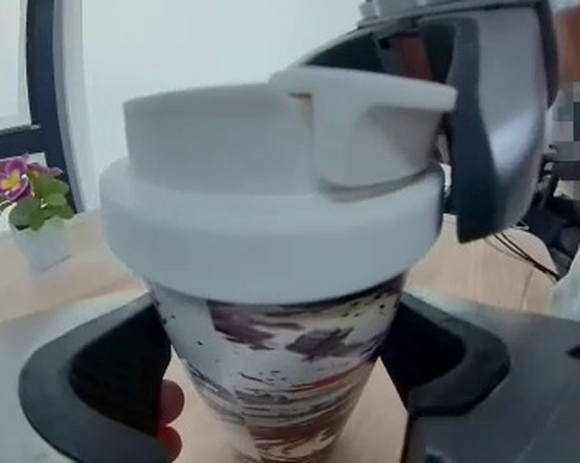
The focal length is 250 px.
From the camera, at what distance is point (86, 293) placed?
0.755 ft

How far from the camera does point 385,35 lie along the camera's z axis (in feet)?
0.32

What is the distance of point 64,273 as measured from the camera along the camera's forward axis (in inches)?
9.95

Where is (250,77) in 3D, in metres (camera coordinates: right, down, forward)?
(-0.161, -0.634, 0.887)

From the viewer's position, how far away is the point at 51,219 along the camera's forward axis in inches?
9.32

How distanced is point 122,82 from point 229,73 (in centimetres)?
42.6

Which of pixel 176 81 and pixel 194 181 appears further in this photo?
pixel 176 81

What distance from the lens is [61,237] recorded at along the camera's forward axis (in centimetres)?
26.1

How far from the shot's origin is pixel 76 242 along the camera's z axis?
1.051 feet

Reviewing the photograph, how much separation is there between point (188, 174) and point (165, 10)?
107.2cm

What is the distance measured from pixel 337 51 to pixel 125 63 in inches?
38.51

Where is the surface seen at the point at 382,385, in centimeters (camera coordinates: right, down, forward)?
(7.3, 12.5, 18.8)

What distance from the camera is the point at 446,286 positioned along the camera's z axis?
26.7 centimetres

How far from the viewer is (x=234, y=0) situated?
2.297ft

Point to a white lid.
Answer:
(268,207)

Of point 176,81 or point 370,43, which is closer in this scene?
point 370,43

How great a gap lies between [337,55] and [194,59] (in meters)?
0.94
